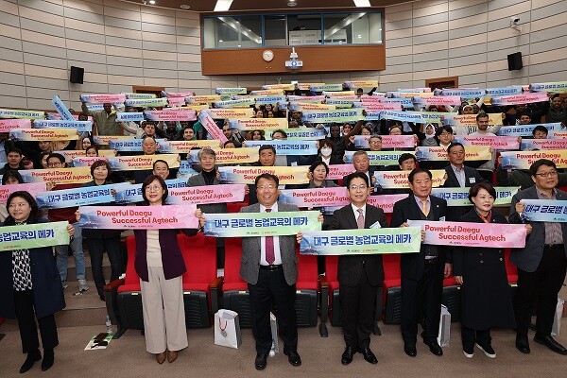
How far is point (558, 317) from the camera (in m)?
3.472
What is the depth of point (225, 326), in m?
3.506
